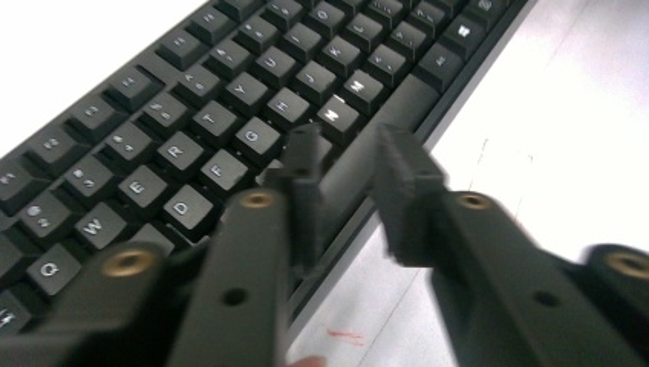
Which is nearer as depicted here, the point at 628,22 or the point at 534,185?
the point at 534,185

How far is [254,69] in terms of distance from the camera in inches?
5.80

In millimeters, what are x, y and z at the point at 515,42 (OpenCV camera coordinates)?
(106, -79, 183)

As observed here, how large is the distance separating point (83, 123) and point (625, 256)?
0.171m

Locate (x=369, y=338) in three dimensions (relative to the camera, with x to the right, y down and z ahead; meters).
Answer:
(0.017, 0.057, 0.122)

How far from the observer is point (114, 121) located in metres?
0.134

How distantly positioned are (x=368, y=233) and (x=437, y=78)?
76mm

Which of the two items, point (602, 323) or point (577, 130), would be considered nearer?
point (602, 323)

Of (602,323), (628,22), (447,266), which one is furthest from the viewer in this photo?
(628,22)

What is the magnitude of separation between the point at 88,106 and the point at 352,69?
0.368 ft

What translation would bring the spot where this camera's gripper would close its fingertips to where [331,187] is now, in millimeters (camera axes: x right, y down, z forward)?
(-2, 6, 19)

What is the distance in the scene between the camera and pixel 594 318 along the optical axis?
4.8 cm

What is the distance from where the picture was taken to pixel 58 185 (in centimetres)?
12.5

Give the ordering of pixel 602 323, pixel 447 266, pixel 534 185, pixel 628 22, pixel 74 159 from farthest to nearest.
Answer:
pixel 628 22 > pixel 534 185 > pixel 74 159 > pixel 447 266 > pixel 602 323

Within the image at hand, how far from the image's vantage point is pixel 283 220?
0.238ft

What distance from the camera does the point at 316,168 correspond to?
87 millimetres

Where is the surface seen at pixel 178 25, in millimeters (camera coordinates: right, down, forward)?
(-69, -75, 156)

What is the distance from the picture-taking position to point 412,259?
0.083m

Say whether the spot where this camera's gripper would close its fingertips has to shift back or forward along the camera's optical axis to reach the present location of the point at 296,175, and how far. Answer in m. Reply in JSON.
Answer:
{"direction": "back", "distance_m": 0.025}

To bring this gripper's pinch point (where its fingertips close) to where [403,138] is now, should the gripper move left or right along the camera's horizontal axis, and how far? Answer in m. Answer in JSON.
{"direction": "right", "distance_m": 0.019}

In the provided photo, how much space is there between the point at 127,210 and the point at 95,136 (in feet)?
0.115

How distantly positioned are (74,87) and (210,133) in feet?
0.295

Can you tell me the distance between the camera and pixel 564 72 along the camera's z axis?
17.6cm

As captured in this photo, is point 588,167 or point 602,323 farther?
point 588,167

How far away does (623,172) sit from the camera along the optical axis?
152 mm

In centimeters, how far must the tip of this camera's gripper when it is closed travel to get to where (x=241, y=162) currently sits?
4.1

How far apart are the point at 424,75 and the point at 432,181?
8.9cm
